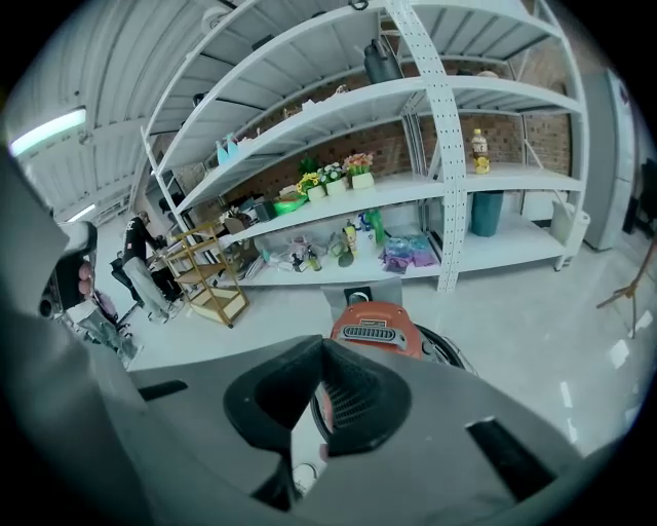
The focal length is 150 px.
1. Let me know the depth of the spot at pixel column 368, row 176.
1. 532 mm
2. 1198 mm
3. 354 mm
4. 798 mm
4
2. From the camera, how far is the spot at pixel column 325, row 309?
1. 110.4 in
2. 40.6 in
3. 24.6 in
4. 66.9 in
2
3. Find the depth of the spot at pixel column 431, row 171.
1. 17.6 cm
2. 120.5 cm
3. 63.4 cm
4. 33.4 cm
3
